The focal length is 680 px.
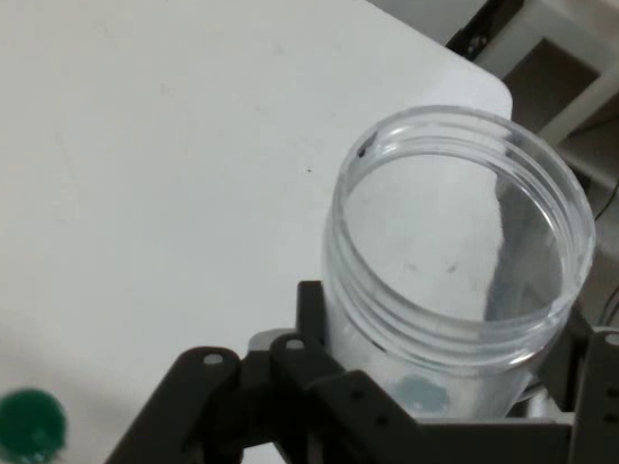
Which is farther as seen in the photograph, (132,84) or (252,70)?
(252,70)

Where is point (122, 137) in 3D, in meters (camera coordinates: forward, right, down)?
(0.553, -0.150, -0.076)

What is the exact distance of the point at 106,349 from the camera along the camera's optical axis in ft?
1.533

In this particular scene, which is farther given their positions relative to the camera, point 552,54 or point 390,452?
point 552,54

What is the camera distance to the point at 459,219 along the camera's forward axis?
19.2 centimetres

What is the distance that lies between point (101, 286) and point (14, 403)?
16.2 centimetres

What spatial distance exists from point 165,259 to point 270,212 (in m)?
0.103

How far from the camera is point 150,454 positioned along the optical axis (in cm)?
11.1

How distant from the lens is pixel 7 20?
1.843 ft

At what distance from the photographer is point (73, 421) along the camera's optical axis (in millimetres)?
437

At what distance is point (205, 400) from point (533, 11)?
3.667 feet

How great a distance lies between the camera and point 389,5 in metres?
1.007

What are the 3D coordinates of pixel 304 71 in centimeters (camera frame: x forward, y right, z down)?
(67.2, -0.5, -15.8)

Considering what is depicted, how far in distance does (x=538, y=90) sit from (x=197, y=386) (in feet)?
4.449

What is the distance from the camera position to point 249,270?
541mm

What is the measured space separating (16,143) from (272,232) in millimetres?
205

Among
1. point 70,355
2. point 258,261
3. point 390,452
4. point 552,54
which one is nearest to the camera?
point 390,452

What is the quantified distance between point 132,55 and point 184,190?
137 millimetres

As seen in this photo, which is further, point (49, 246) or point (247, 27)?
point (247, 27)

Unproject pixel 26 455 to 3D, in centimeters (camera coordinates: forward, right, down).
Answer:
(32.2, -13.2, 10.4)

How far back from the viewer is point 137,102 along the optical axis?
0.575 metres

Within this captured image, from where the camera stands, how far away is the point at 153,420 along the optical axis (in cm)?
12.1

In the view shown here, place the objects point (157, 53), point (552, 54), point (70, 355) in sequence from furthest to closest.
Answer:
1. point (552, 54)
2. point (157, 53)
3. point (70, 355)
